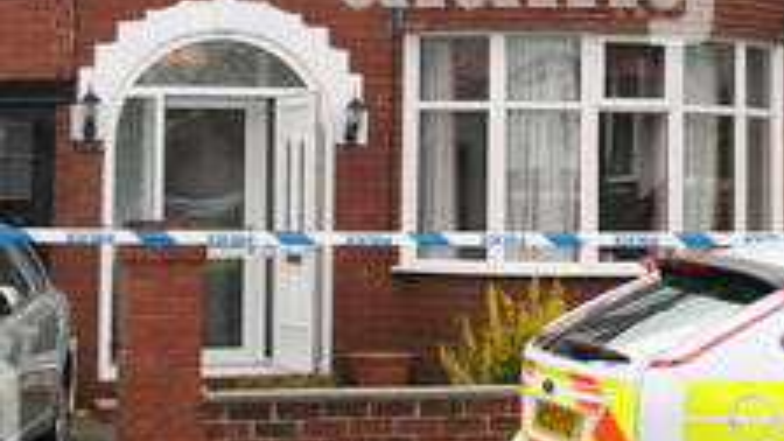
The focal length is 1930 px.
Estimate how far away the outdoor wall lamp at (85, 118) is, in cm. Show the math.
Endpoints: (88, 88), (85, 143)
Actual size ≈ 41.3 cm
Apparent size = sqrt((88 - 85)^2 + (143 - 88)^2) = 55 px
Depth = focal length * actual size / apparent size = 1930 * 41.3 / 55 = 1449.3 cm
